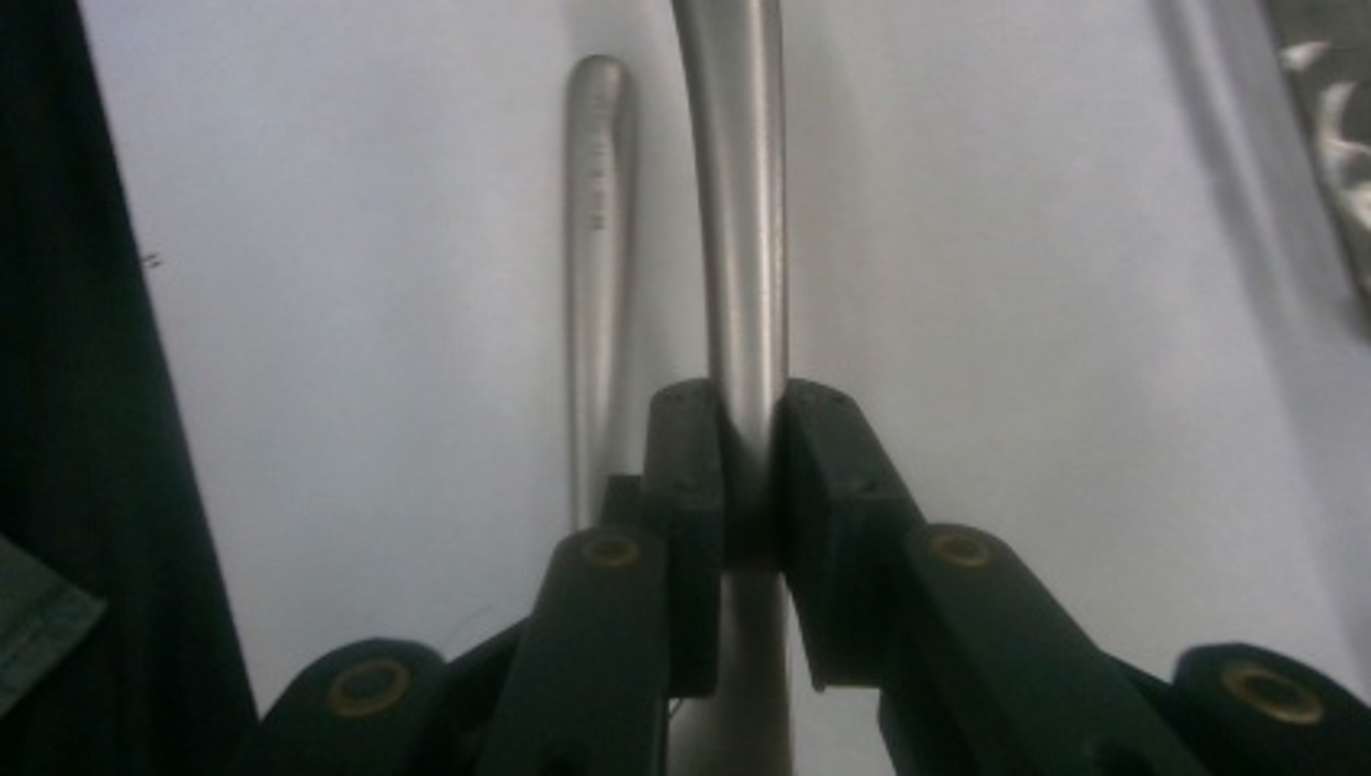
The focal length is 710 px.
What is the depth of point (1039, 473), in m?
0.149
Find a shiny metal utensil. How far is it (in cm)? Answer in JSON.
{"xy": [603, 108], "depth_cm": 14.7}
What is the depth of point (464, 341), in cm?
14.1
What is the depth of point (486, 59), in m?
0.147
